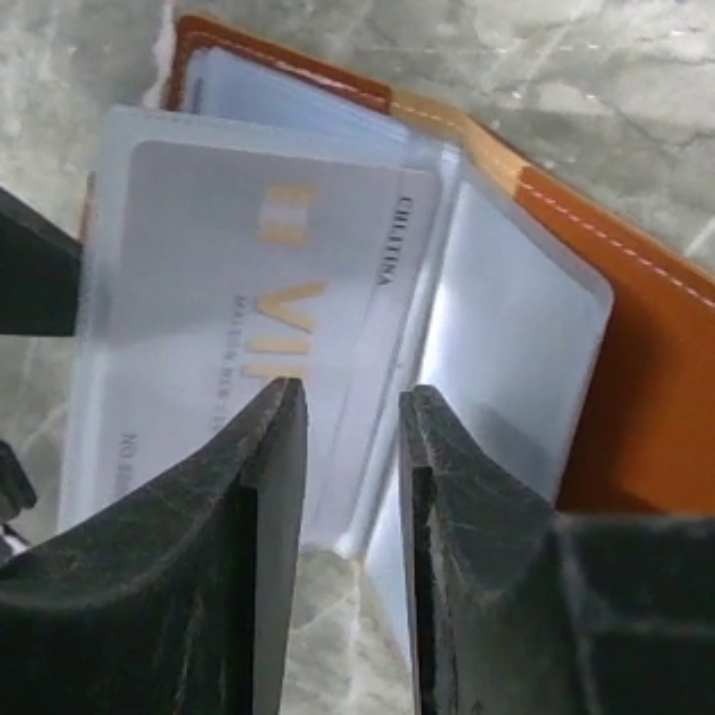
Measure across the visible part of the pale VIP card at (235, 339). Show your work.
Real size ~ 5.4 cm
Edges: (113, 325), (396, 359)
Size in pixels = sqrt((396 - 113)**2 + (359 - 325)**2) = 285 px
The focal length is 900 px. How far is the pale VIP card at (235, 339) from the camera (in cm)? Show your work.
Depth = focal length * real size / size in pixels = 900 * 5.4 / 285 = 17.1 cm
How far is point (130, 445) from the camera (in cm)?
16.6
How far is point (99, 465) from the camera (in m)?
0.166
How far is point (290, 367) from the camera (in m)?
0.170
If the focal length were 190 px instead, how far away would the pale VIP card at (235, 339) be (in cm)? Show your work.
Depth = focal length * real size / size in pixels = 190 * 5.4 / 285 = 3.6 cm
